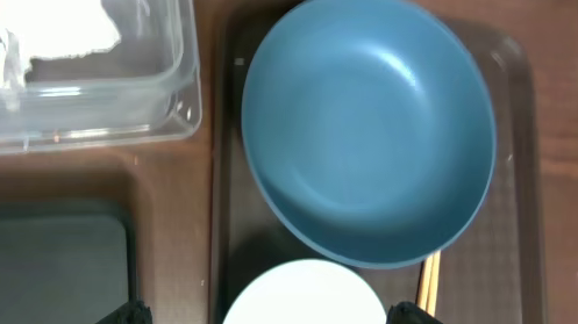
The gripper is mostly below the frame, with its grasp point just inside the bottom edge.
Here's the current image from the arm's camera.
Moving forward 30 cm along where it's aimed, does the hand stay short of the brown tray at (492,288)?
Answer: No.
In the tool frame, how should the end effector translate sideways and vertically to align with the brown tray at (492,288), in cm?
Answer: Right: 20 cm / down: 16 cm.
